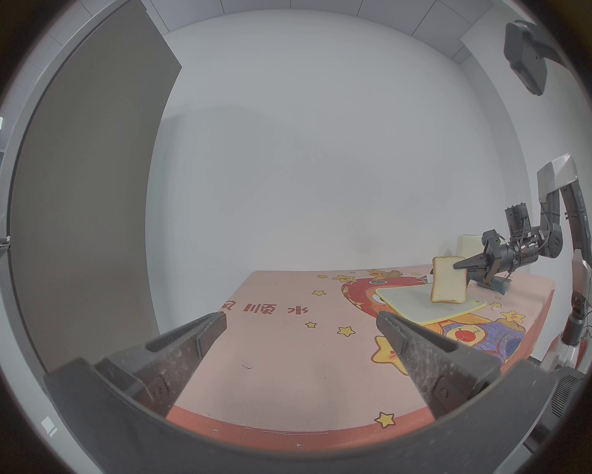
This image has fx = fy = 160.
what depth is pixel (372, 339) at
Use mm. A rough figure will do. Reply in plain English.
213 millimeters or so.

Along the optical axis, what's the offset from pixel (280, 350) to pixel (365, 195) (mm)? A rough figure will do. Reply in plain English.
It's 462 millimeters farther away.

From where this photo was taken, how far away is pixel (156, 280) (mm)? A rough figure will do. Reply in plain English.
Approximately 629 millimeters.

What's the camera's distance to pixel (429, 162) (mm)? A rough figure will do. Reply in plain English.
The camera is 671 millimeters from pixel (429, 162).

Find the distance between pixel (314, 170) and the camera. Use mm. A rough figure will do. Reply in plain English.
650 millimeters, roughly.

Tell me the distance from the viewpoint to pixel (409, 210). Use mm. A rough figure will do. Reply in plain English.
I'd estimate 674 millimeters.

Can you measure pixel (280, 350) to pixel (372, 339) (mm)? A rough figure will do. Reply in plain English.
Straight line: 144 millimeters.

